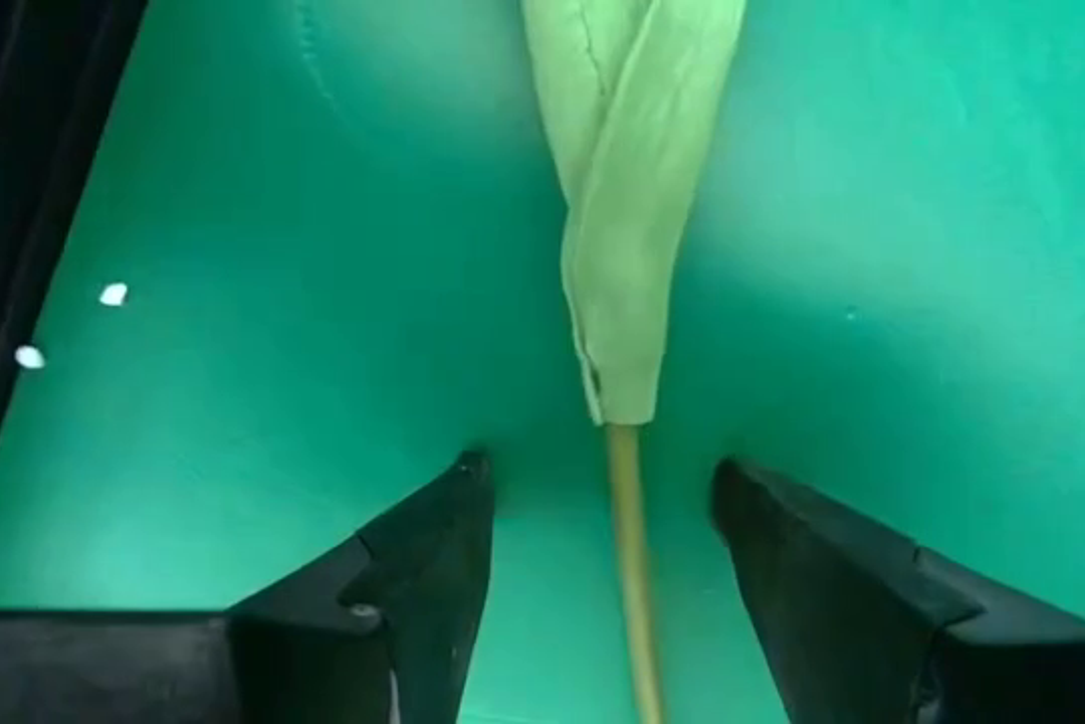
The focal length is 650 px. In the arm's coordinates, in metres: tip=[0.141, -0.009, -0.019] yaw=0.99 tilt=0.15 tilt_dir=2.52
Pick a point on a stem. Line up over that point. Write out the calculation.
Stem: at (631, 564)
Going straight down, the gripper lands at: (593, 482)
Offset right in the picture: about 0.007 m
Offset up in the picture: about -0.014 m
Picture right, in the arm's axes = (cos(yaw), sin(yaw)) = (cos(0.99), sin(0.99)) = (0.549, 0.836)
Picture up, in the arm's axes = (-sin(yaw), cos(yaw)) = (-0.836, 0.549)
Move = offset right * picture right + offset up * picture up = 0.007 * (0.549, 0.836) + (-0.014) * (-0.836, 0.549) = (0.016, -0.002) m
Goal = tip + move = (0.141, -0.009) + (0.016, -0.002) = (0.157, -0.011) m
Length of the move = sqrt(0.016^2 + (-0.002)^2) = 0.016 m
Lined up before moving (within 0.02 m)? 0.016 < 0.02, so yes
